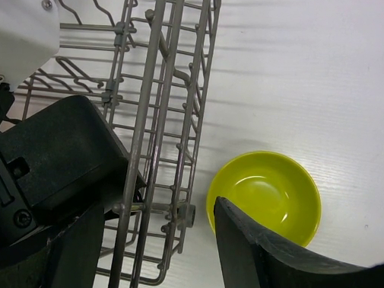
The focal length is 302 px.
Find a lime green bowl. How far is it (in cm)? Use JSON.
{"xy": [267, 197], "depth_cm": 34.5}
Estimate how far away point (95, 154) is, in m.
0.125
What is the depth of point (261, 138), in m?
0.354
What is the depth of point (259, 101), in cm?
35.8
